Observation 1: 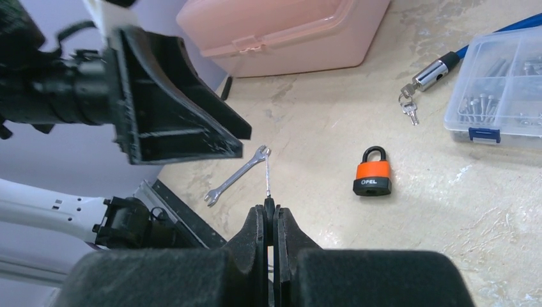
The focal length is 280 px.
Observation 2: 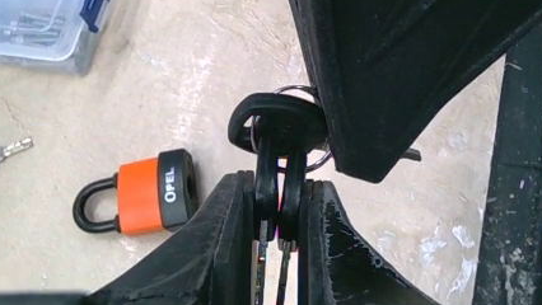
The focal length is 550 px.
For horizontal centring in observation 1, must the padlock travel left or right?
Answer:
left
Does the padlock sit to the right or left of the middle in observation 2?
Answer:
left
